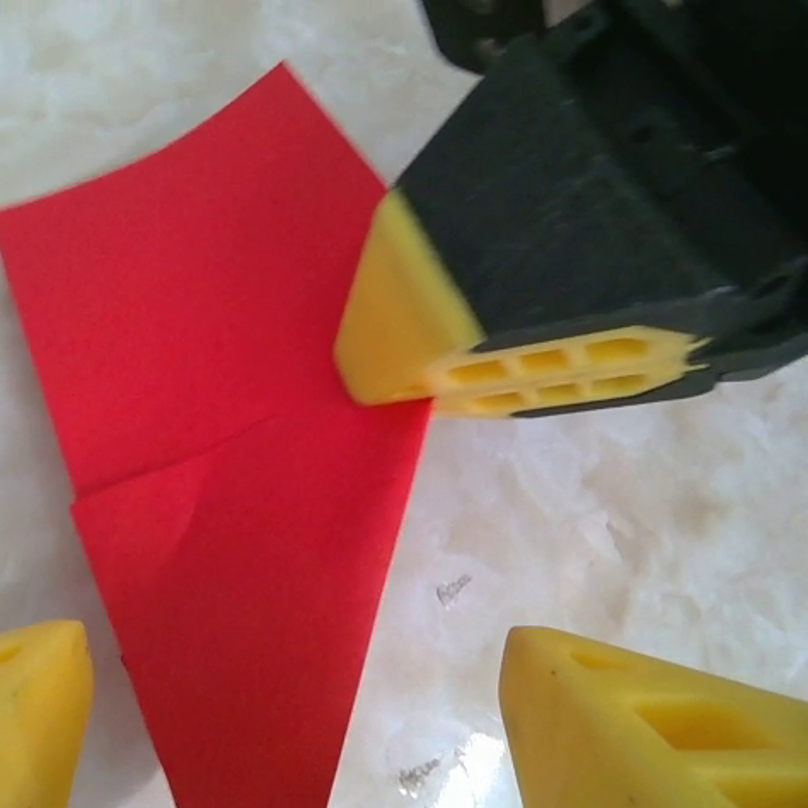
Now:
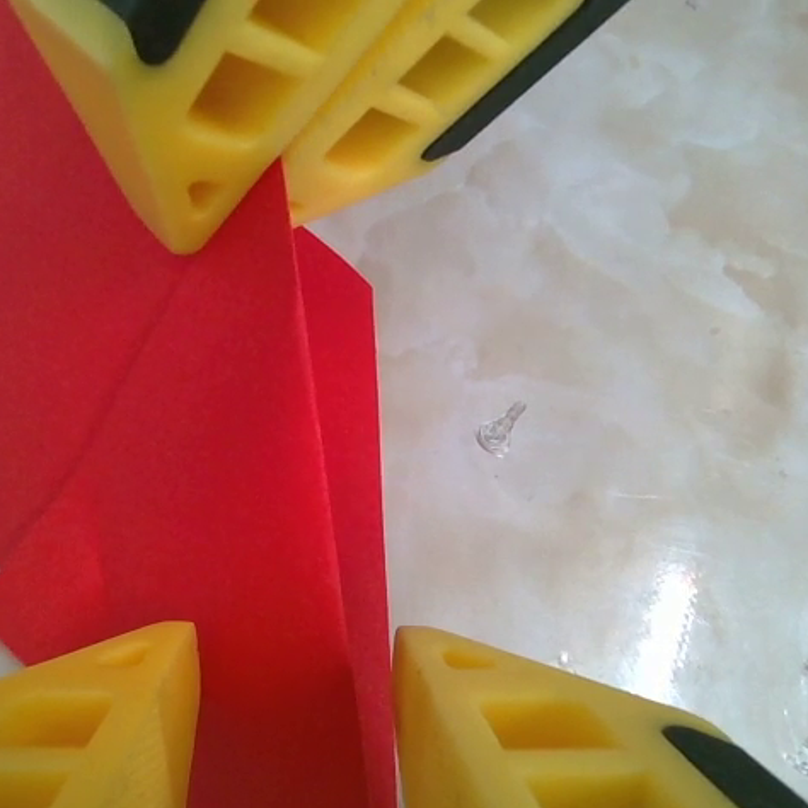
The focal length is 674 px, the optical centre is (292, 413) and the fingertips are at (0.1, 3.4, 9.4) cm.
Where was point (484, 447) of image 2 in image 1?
[440, 599]
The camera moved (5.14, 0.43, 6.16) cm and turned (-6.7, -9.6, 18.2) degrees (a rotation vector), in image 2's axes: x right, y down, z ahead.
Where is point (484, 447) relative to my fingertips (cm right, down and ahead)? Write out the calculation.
In image 1: (440, 599)
Lens distortion: small
With the camera's turn undone = (440, 599) rotated by (6.7, 9.6, -18.2) degrees = (599, 451)
Shift in x = 599 - 484 = 115 px
Pixels from centre = 599 - 292 = 307 px
Depth = (focal length * move right - pixels from centre * move ahead) / shift = (674 * 5.14 - 307 * 6.16) / 115 = (3464.36 - 1891.12) / 115 = 1573.24 / 115 = 13.7 cm
Right of the camera = (x - centre x) * depth / focal length = (484 - 292) * 13.7 / 674 = 3.9 cm
Down from the camera = (y - centre y) * depth / focal length = (447 - 413) * 13.7 / 674 = 0.7 cm
From the fingertips = (right, down, depth) - fingertips = (3.9, 0.7, 13.7) - (0.1, 3.4, 9.4) = (3.8, -2.7, 4.3) cm
Between the fingers? no
